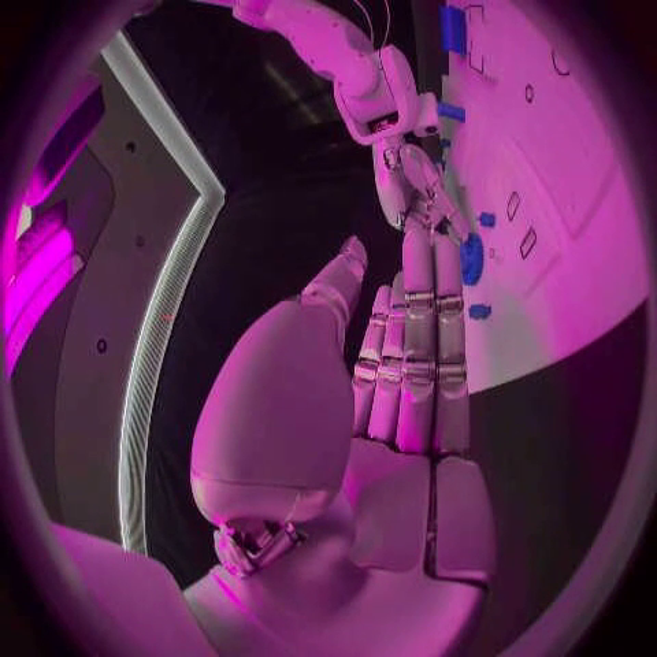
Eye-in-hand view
Query: Calculate the distance from the surface at (279, 248) to the surface at (468, 175).
A) 146.1 centimeters
B) 85.0 centimeters
C) 251.3 centimeters
D) 432.2 centimeters
Result: B) 85.0 centimeters
Query: From where this photo was taken, how far away is the surface at (190, 398)?
A) 22.2 centimeters
B) 154.1 centimeters
C) 80.8 centimeters
D) 42.4 centimeters
Result: C) 80.8 centimeters
Query: Find the distance between the surface at (478, 230) and the surface at (487, 342).
A) 40.3 centimeters
B) 6.4 centimeters
C) 11.9 centimeters
D) 21.9 centimeters
Result: C) 11.9 centimeters
